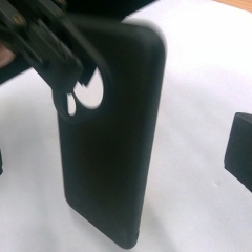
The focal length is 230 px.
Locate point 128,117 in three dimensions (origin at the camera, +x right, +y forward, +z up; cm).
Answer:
(0.1, 14.0, 0.5)

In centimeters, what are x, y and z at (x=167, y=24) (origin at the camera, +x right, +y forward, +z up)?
(7.8, 45.1, 19.5)

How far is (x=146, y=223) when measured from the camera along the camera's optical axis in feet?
0.740

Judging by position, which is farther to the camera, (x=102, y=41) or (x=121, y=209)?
(x=121, y=209)

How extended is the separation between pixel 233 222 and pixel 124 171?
118 millimetres

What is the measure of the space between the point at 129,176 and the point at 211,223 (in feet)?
0.342

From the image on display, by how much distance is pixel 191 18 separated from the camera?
17.55 inches

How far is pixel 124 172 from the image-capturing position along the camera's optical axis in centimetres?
16.2

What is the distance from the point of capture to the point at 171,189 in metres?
0.242

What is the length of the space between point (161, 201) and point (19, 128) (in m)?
0.258

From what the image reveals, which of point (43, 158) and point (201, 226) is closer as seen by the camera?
point (201, 226)

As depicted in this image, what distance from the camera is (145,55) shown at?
11.9 centimetres

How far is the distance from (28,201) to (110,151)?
0.562 feet

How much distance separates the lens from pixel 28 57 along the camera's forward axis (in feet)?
0.421

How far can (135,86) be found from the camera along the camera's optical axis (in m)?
0.129

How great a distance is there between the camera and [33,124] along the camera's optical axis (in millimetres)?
361

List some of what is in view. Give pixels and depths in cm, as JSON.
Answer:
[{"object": "case", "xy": [110, 168], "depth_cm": 17.0}]

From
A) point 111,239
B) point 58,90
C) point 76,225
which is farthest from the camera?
point 76,225
